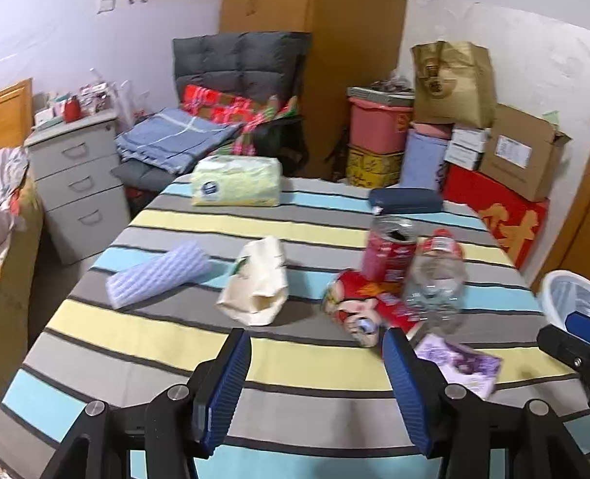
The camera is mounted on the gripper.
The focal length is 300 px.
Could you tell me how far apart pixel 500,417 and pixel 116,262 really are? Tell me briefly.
About 38.0 cm, straight-line.
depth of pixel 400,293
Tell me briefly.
Estimated at 27.3 cm.
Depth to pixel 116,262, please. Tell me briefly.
About 31.7 cm from the camera.
